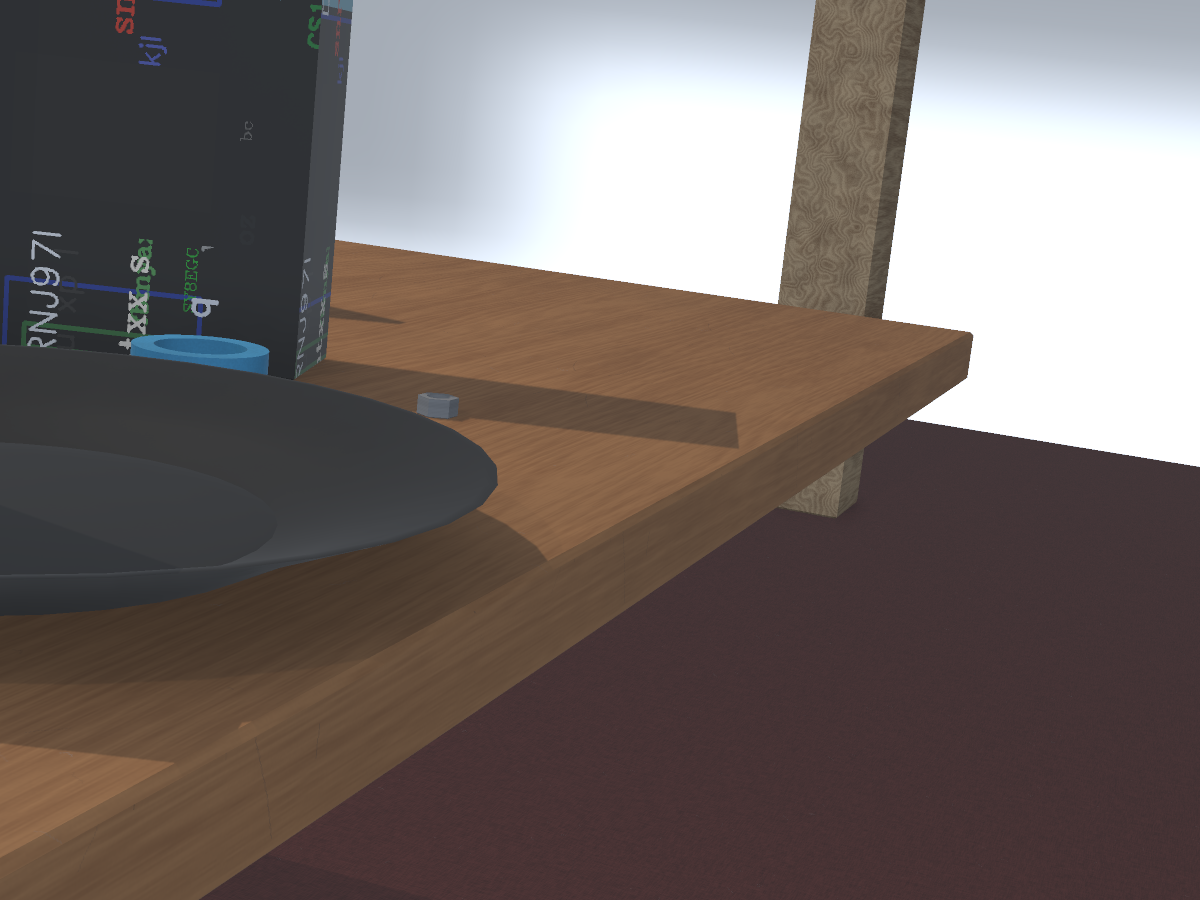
Say which is more distant from the camera: the point at <295, 721> or the point at <313, 180>. Tell me briefly. The farther one is the point at <313, 180>.
What depth does the camera see the point at <293, 744> at? (Unit: metres) Tell me briefly. 0.350 m.
What's the camera depth reading for the nut at pixel <437, 405>? (Unit: metres) Tell me briefly. Roughly 0.645 m from the viewpoint.
I'm trying to figure out if the point at <68, 397> or the point at <32, 139> is closer to the camera. Which? Tell me briefly. The point at <68, 397> is nearer.
